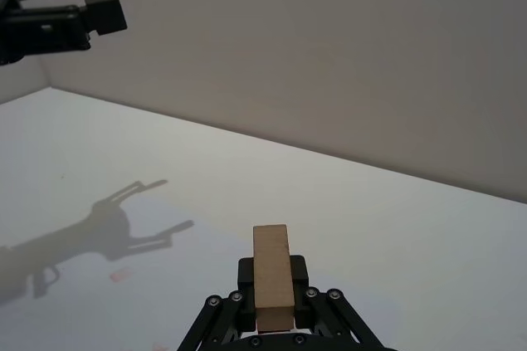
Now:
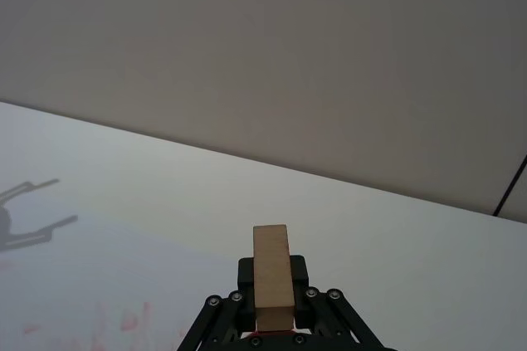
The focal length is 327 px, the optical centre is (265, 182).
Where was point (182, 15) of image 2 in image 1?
[303, 3]
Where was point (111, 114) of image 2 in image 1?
[209, 111]
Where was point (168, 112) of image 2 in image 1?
[272, 110]
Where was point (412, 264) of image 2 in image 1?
out of view
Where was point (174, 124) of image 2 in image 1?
[278, 122]
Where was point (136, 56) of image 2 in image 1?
[244, 51]
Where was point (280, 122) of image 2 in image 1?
[407, 122]
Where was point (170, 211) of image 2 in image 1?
[288, 219]
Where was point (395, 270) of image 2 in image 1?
out of view
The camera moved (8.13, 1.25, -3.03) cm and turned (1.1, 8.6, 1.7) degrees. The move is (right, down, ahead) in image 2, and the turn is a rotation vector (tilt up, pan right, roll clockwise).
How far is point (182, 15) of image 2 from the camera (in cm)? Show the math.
Match in image 1: (303, 3)
Lens distortion: small
With the camera's turn undone = (303, 3) rotated by (-1.1, -8.6, -1.7) degrees = (248, 12)
Parallax in x = 248 - 182 = 66 px
Pixels from centre = 248 - 265 = -17 px
Depth = (focal length * move right - pixels from centre * move ahead) / parallax = (327 * 8.13 - (-17) * (-3.03)) / 66 = (2658.51 - 51.51) / 66 = 2607 / 66 = 39.5 cm
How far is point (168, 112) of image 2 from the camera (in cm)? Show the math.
Match in image 1: (272, 110)
Lens distortion: small
With the camera's turn undone = (272, 110) rotated by (-1.1, -8.6, -1.7) degrees = (221, 117)
Parallax in x = 221 - 168 = 53 px
Pixels from centre = 221 - 265 = -44 px
Depth = (focal length * move right - pixels from centre * move ahead) / parallax = (327 * 8.13 - (-44) * (-3.03)) / 53 = (2658.51 - 133.32) / 53 = 2525.19 / 53 = 47.6 cm
